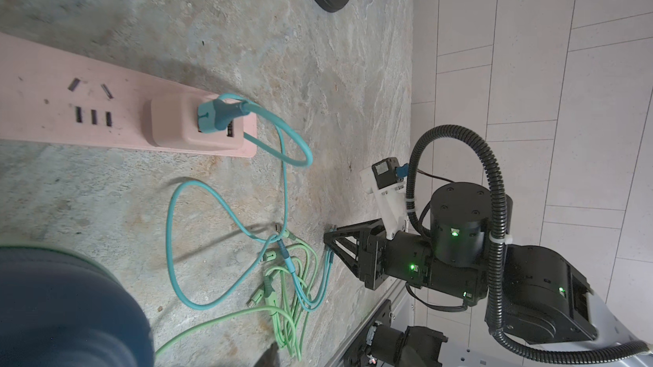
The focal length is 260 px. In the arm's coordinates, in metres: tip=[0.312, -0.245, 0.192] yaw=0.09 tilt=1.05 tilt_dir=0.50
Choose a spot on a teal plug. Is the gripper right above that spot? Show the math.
Teal plug: pixel (217, 112)
Spot straight below the gripper: (131, 268)
Error right in the picture ≈ 0.007 m
Error up in the picture ≈ 0.091 m
Picture right, in the arm's axes = (cos(yaw), sin(yaw)) = (cos(0.09), sin(0.09)) = (0.996, 0.090)
Picture up, in the arm's axes = (-sin(yaw), cos(yaw)) = (-0.090, 0.996)
Move = error right × picture right + error up × picture up = 0.007 × (0.996, 0.090) + 0.091 × (-0.090, 0.996) = (-0.001, 0.091) m
Target = tip + move = (0.312, -0.245) + (-0.001, 0.091) = (0.311, -0.154) m
Length of the move = √((-0.001)² + 0.091²) = 0.091 m
Lined up (within 0.02 m)? 0.091 ≥ 0.02, so no
